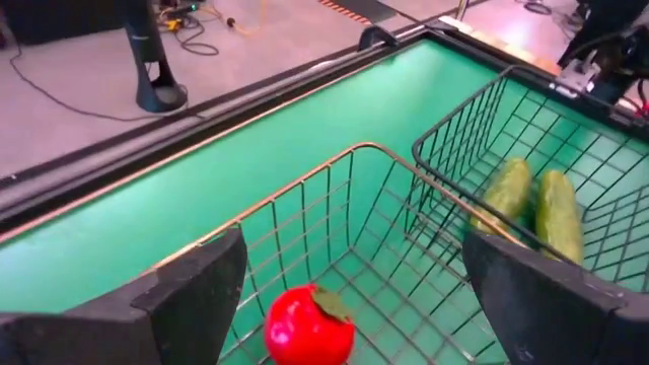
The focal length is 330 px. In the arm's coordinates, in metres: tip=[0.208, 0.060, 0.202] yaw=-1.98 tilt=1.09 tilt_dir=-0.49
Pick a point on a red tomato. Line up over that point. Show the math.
Red tomato: pixel (306, 324)
Where the gripper would land: below the image
Error right in the image ≈ -0.002 m
Error up in the image ≈ 0.023 m
Image right, in the arm's axes = (cos(yaw), sin(yaw)) = (cos(-1.98), sin(-1.98)) = (-0.398, -0.917)
Image up, in the arm's axes = (-sin(yaw), cos(yaw)) = (0.917, -0.398)
Move = error right × image right + error up × image up = -0.002 × (-0.398, -0.917) + 0.023 × (0.917, -0.398) = (0.022, -0.007) m
Goal = tip + move = (0.208, 0.060) + (0.022, -0.007) = (0.230, 0.053) m
Length of the move = √(0.022² + (-0.007)²) = 0.023 m
Lined up before the move (within 0.02 m)? 0.023 ≥ 0.02, so no
